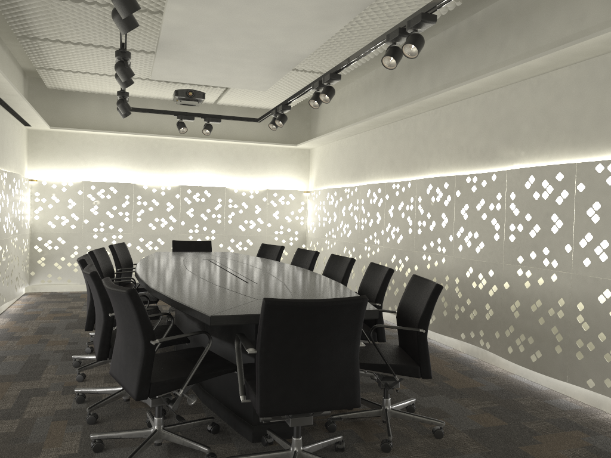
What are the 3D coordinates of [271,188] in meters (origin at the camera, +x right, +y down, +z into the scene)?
(-0.49, -0.58, 7.57)

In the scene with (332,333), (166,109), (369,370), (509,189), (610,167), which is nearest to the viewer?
(332,333)

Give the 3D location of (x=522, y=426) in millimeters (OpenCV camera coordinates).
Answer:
(1119, 1017, 2730)

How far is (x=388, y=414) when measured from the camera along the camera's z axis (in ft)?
8.46

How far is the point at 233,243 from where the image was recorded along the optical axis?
727cm

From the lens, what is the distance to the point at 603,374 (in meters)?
2.92

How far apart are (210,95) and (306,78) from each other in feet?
4.97

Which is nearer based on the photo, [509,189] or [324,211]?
[509,189]

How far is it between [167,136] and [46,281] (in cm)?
236

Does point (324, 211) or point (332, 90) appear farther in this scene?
point (324, 211)

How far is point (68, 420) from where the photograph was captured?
8.69ft

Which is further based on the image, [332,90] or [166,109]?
[166,109]

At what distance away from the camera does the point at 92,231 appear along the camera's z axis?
6.69m

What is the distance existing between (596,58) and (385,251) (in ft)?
8.93

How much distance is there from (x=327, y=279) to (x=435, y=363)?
3.89 feet

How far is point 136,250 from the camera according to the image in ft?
22.5

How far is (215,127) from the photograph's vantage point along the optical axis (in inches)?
287

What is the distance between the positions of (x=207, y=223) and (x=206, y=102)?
1.61 metres

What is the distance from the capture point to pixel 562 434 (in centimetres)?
263

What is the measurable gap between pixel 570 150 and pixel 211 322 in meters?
2.45

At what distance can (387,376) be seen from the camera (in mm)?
2642

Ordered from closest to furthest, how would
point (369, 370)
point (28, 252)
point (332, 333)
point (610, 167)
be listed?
point (332, 333)
point (369, 370)
point (610, 167)
point (28, 252)

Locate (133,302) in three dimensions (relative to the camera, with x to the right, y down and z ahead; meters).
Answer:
(-0.67, 0.29, 2.05)
